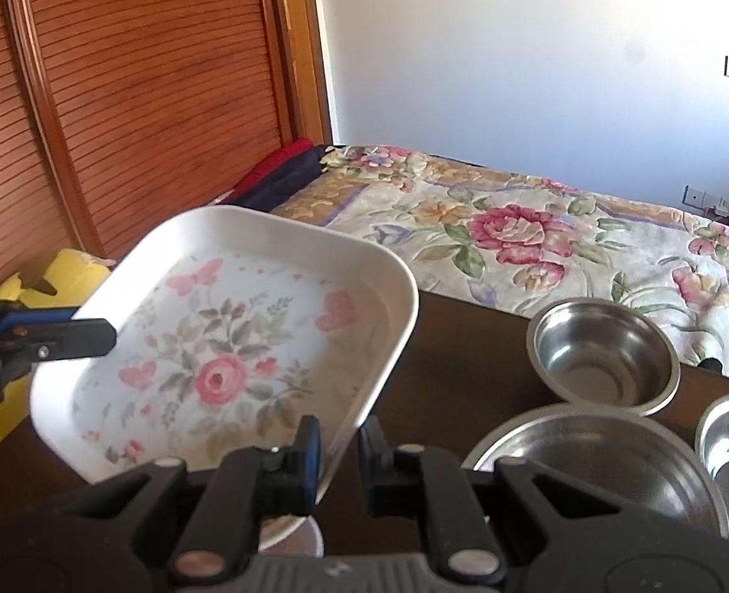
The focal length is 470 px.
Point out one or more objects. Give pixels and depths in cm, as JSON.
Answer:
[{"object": "slatted wooden wardrobe", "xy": [86, 94], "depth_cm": 74.2}, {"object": "yellow soft toy", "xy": [70, 274], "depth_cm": 68.7}, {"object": "white square plate", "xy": [224, 359], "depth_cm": 17.5}, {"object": "dark table", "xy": [463, 359], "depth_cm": 38.3}, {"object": "floral blanket", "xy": [558, 239], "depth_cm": 102.7}]

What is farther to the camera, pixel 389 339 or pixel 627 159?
pixel 627 159

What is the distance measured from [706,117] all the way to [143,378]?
2036mm

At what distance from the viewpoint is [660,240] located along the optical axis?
0.995m

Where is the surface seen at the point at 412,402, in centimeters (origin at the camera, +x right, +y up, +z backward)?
(3.8, -8.1, -35.1)

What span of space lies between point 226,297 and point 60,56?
0.836 metres

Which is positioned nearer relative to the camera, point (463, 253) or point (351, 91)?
point (463, 253)

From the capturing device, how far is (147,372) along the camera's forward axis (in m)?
0.173

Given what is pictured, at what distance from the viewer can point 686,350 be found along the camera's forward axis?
2.344 feet

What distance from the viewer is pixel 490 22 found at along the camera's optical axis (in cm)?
165.9

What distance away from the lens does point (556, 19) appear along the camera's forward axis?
59.55 inches

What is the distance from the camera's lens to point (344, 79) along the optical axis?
7.096ft

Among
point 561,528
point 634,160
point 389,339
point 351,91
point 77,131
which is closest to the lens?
point 561,528

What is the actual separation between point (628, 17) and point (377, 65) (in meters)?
1.176

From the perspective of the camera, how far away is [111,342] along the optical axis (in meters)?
0.178

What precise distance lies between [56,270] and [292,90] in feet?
2.778

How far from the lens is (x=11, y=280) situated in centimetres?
64.5

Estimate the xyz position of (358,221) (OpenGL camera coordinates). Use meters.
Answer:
(-0.013, 0.180, -1.106)
